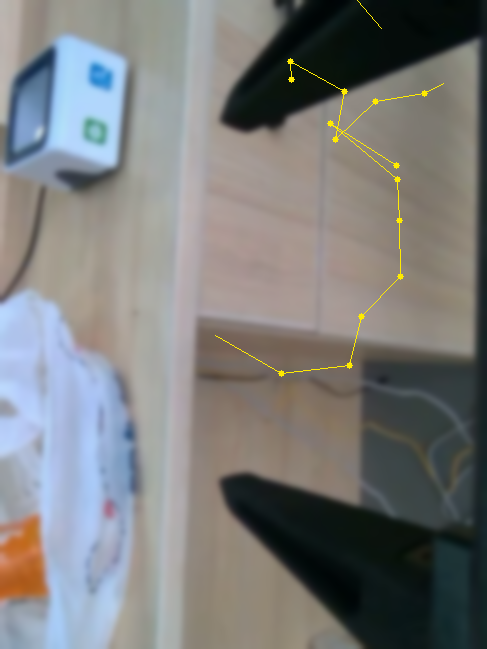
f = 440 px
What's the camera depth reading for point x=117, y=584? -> 30.9 cm or so.
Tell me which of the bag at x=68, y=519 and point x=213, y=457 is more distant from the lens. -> Point x=213, y=457 is deeper.
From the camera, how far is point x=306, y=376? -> Roughly 104.6 cm.
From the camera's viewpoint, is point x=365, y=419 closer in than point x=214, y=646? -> no
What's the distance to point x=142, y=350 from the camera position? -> Looks like 32.5 cm.
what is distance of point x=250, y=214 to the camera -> About 36.0 cm from the camera.
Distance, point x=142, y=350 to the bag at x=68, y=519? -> Estimated: 12.7 cm.
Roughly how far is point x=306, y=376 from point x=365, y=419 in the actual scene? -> 27.5 cm or so.
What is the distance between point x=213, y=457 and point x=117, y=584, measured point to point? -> Just about 57.1 cm.
